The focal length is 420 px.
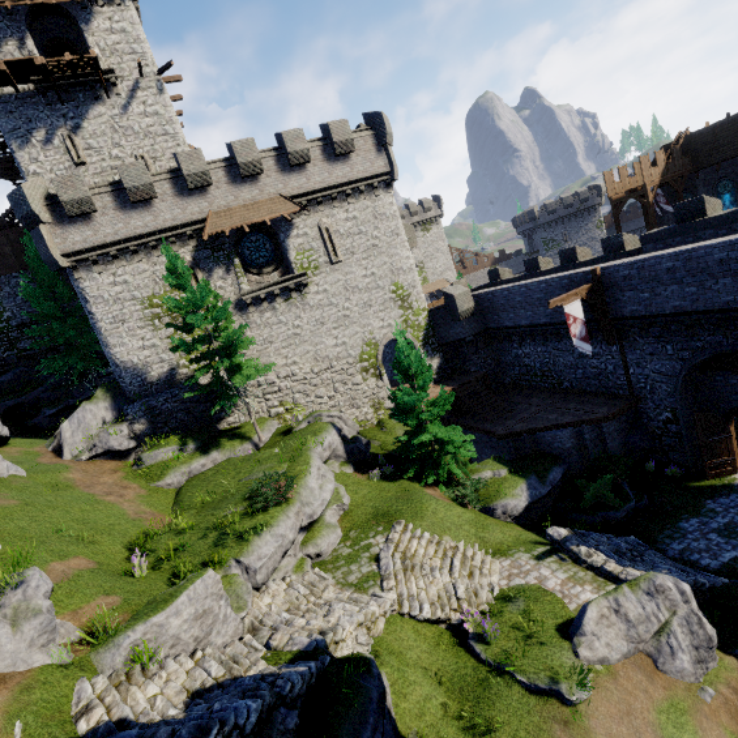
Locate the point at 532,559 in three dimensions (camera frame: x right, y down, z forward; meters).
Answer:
(5.82, 6.86, 15.06)

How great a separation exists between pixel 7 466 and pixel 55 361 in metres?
12.3

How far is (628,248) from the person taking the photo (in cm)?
2412

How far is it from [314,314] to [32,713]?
21.7 meters

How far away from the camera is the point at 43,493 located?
1580 centimetres

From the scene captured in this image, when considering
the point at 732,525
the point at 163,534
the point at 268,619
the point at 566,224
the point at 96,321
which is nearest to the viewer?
the point at 268,619

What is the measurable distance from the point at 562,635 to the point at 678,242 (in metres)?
19.1

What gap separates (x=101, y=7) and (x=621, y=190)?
41.3 metres

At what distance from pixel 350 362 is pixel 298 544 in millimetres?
13737

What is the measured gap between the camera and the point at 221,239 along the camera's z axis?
2383 cm

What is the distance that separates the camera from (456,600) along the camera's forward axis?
43.7ft

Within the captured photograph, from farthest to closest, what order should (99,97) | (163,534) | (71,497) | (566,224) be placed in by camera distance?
(566,224), (99,97), (71,497), (163,534)

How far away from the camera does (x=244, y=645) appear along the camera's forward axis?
10.1 m

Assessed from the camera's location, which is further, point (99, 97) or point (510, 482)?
point (99, 97)

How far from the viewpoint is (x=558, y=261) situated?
71.4 m

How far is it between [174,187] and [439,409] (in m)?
18.3

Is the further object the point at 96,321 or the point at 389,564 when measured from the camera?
the point at 96,321

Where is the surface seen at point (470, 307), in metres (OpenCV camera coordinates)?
(6.82, -4.12, 28.79)

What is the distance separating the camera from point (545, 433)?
2226 centimetres

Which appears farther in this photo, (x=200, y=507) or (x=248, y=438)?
(x=248, y=438)

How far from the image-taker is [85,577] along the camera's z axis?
36.1 feet

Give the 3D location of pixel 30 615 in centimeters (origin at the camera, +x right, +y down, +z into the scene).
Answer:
(-689, 502, 804)

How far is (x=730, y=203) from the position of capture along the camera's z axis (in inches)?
1452
